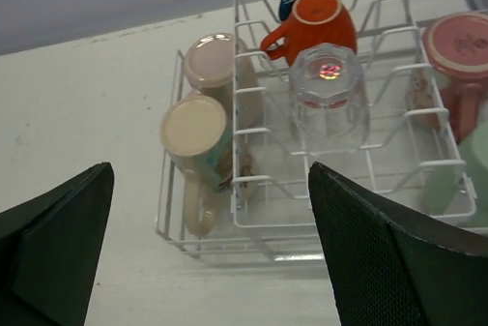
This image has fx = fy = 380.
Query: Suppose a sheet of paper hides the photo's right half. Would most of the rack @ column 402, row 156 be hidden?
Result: Yes
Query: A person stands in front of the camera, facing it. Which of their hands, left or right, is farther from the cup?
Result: Right
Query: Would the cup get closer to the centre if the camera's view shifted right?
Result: Yes
